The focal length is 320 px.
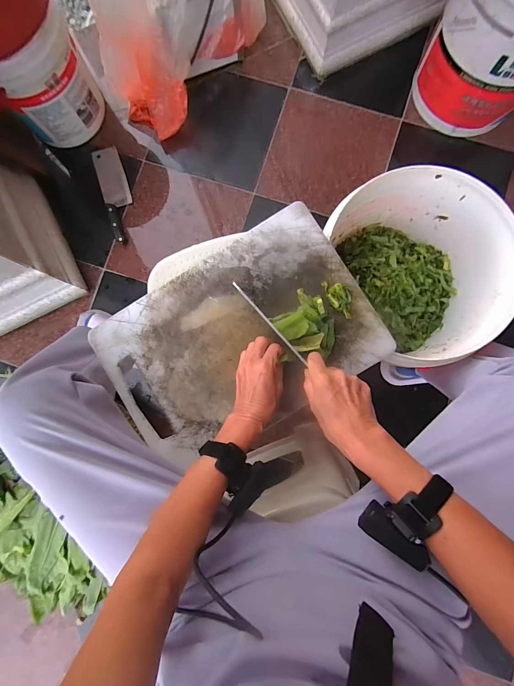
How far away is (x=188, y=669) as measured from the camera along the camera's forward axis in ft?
0.917

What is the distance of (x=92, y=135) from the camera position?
85.8 cm

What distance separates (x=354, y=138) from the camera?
2.751 ft

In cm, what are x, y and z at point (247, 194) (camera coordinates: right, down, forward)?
(-2.4, -38.5, 83.4)

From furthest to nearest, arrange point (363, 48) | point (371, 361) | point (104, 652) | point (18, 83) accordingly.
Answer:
point (363, 48) → point (18, 83) → point (371, 361) → point (104, 652)

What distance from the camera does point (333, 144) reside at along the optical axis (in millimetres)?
837

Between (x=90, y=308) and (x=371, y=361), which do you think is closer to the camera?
(x=371, y=361)

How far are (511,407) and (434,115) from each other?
78.6 cm

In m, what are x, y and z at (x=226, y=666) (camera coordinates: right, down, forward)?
(-0.025, 0.268, 0.266)

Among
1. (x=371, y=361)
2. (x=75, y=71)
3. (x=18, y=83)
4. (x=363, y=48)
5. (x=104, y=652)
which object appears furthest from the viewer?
(x=363, y=48)

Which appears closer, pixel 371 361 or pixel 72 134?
pixel 371 361

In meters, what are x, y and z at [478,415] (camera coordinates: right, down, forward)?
(0.266, 0.087, 0.386)

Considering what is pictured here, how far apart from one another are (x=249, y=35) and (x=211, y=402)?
0.883 m

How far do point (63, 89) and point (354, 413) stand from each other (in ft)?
3.017

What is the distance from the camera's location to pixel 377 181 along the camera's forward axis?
0.521m

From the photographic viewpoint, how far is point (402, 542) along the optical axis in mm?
333

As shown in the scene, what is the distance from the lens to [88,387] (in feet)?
1.403

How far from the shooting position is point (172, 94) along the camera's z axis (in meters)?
0.775

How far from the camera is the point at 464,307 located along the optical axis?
62.7 cm

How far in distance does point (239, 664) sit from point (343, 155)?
3.198ft

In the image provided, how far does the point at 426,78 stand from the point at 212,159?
1.911 ft

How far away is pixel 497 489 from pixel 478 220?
439 mm

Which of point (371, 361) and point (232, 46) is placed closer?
point (371, 361)
